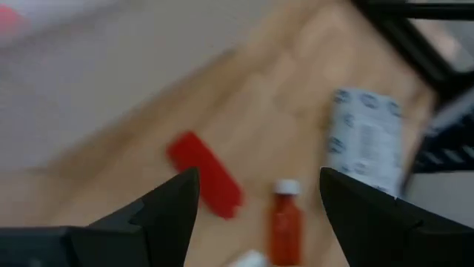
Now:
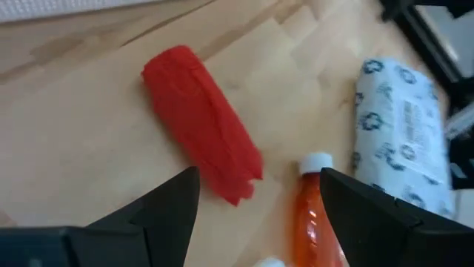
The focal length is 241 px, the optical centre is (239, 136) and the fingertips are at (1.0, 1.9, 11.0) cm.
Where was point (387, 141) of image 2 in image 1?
[344, 162]
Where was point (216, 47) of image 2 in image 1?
[210, 114]
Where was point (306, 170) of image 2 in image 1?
[279, 191]
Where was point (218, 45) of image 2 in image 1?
[212, 111]
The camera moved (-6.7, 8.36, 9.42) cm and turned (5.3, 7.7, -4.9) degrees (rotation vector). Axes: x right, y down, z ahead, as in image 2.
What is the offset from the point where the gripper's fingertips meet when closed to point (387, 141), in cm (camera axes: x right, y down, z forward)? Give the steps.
Same point in image 1: (344, 162)
Lens distortion: small
With the camera's turn undone = (344, 162) rotated by (-5.3, -7.7, 4.9) degrees = (305, 190)
Shift in x = 305 − 387 = -82 px
Pixels from centre = 305 − 239 = 66 px
Depth = (focal length × move right − pixels from centre × move ahead) / shift = (241 × (-6.7) − 66 × 9.42) / (-82) = (-1614.7 − 621.72) / (-82) = -2236.42 / (-82) = 27.3 cm
Right of the camera ≈ 17.1 cm
Down from the camera ≈ 0.6 cm
Offset = (right, down, depth) − fingertips = (17.1, 0.6, 27.3) − (1.0, 1.9, 11.0) = (16.1, -1.3, 16.3) cm
Between the fingers? no
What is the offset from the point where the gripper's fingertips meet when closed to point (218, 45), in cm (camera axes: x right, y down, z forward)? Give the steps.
Same point in image 1: (212, 111)
Lens distortion: small
With the camera's turn undone = (212, 111) rotated by (-5.3, -7.7, 4.9) degrees = (180, 129)
Shift in y = 129 − 45 = 84 px
Pixels from centre = 129 − 136 = -7 px
Depth = (focal length × move down − pixels from centre × move ahead) / shift = (241 × 8.36 − (-7) × 9.42) / 84 = (2014.76 − (-65.94)) / 84 = 2080.7 / 84 = 24.8 cm
Right of the camera = (x − centre x) × depth / focal length = (218 − 239) × 24.8 / 241 = -2.2 cm
Down from the camera = (y − centre y) × depth / focal length = (45 − 136) × 24.8 / 241 = -9.4 cm
Offset = (right, down, depth) − fingertips = (-2.2, -9.4, 24.8) − (1.0, 1.9, 11.0) = (-3.2, -11.3, 13.8) cm
Between the fingers? no
